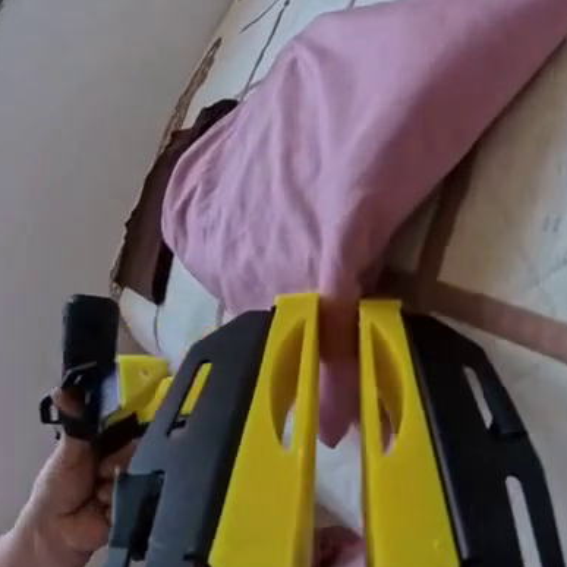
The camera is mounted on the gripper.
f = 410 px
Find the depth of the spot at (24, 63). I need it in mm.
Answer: About 770 mm.
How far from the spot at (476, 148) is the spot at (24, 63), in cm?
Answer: I'd say 99.9 cm.
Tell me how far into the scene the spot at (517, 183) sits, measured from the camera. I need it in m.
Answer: I'd estimate 0.142 m.
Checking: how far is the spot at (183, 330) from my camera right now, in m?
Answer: 0.406 m from the camera.
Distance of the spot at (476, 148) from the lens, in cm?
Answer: It's 16.4 cm away.
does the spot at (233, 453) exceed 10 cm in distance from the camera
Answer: nope
